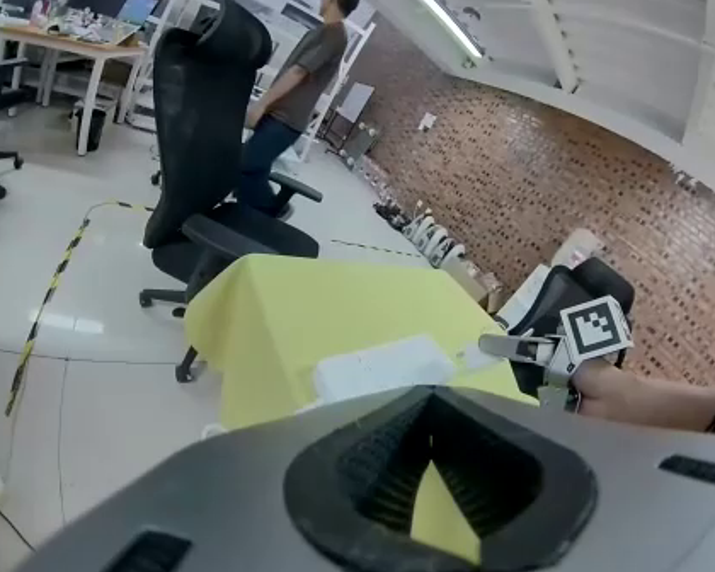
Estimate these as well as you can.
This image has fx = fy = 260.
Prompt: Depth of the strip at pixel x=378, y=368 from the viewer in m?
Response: 0.33 m.

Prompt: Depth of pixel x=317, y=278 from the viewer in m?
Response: 0.47 m.

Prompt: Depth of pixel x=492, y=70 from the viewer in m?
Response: 2.59 m.

